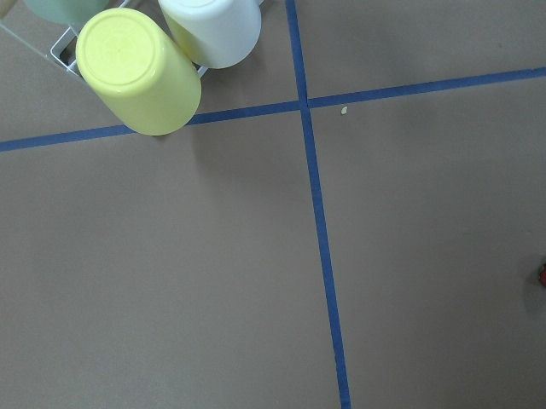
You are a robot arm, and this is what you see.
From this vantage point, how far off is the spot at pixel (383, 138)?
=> 39.9cm
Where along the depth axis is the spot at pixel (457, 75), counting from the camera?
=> 39.9cm
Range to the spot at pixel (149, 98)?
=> 25.9cm
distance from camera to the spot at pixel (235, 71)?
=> 40.0cm
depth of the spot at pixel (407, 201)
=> 39.8cm
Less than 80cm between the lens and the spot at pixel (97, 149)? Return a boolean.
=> true
